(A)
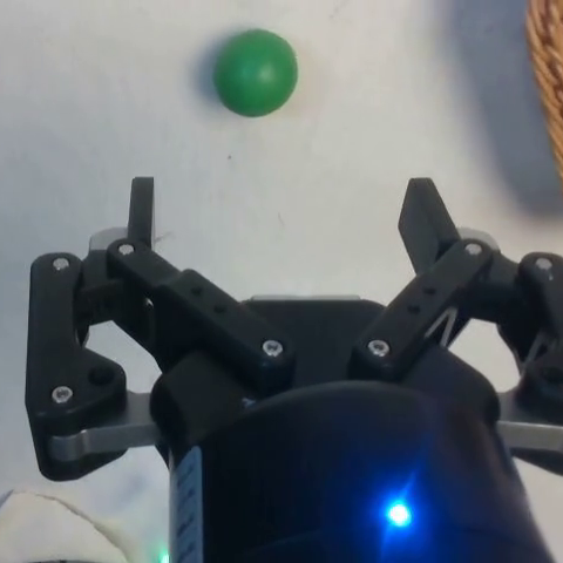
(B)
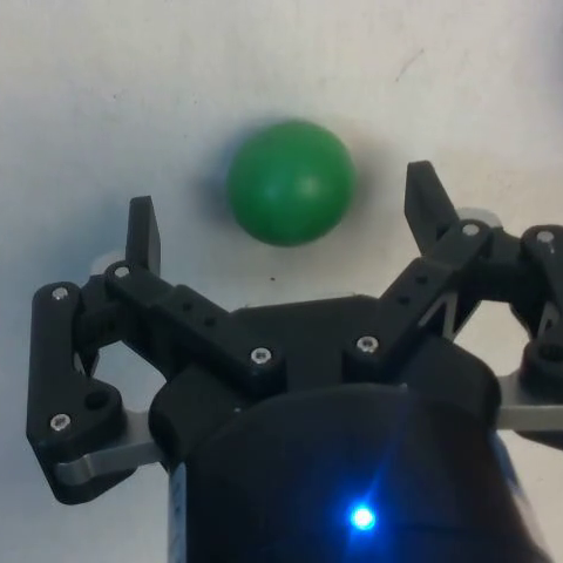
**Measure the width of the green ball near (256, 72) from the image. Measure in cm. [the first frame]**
4.4

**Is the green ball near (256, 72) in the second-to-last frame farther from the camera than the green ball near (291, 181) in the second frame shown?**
yep

